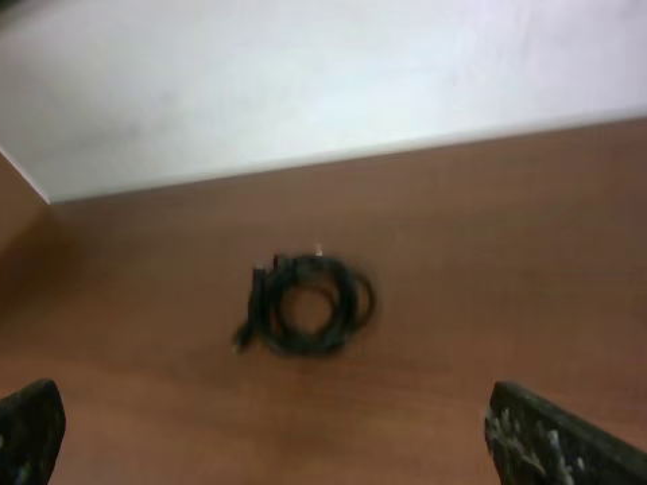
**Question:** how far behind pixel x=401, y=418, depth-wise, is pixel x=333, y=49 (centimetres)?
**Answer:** about 21.7cm

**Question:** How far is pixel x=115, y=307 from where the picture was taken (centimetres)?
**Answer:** about 63.7cm

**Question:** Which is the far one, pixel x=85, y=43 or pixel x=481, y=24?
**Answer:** pixel x=85, y=43

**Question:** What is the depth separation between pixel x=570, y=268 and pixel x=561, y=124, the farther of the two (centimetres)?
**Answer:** about 16.5cm

